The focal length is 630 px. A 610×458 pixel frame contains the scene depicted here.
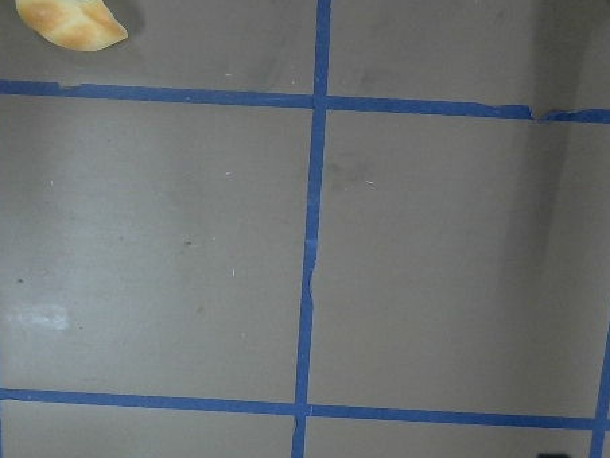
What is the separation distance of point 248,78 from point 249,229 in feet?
0.361

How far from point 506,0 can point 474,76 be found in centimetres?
5.5

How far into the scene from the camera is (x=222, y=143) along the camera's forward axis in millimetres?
460

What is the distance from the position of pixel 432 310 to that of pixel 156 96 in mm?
262

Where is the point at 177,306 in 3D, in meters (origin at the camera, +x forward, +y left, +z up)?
(0.479, 0.099, -0.060)

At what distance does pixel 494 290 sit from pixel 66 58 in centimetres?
36.0

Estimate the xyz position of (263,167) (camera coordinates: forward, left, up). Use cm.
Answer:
(46.3, 3.1, 4.5)

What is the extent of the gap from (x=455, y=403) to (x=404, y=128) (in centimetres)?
21.9

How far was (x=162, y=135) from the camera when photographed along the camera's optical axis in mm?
459

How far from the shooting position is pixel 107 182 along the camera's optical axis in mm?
464

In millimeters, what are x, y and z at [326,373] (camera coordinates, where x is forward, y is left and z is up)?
(488, -17, -114)

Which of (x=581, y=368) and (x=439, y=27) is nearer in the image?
(x=439, y=27)

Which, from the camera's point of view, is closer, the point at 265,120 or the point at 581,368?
the point at 265,120

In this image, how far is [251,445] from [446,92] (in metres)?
0.311

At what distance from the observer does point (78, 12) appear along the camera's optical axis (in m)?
0.423

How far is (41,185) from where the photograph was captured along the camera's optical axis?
1.522 feet

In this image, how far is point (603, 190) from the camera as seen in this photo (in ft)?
1.535

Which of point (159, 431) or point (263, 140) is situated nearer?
point (263, 140)

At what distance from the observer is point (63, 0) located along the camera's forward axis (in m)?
0.423

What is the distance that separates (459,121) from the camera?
1.507ft

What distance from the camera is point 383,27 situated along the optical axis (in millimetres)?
449
